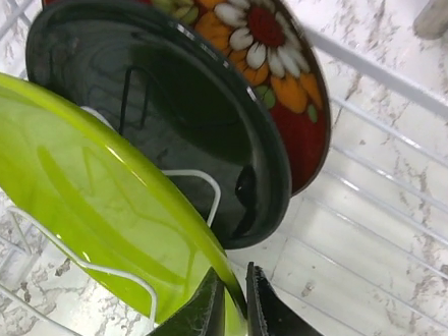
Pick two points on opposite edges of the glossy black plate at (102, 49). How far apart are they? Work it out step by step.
Actual size ≈ 12.7 cm
Opposite edges: (51, 3), (287, 206)
Size in pixels = √((287 − 51)² + (206 − 3)²) = 311 px
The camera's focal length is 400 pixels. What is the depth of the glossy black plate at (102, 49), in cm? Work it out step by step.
Depth = focal length × actual size ÷ size in pixels = 400 × 12.7 ÷ 311 = 16.3 cm
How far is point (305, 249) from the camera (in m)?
0.273
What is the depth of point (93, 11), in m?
0.148
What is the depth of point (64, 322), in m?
0.256
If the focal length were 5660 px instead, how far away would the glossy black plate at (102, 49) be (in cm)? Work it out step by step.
Depth = focal length × actual size ÷ size in pixels = 5660 × 12.7 ÷ 311 = 231.1 cm
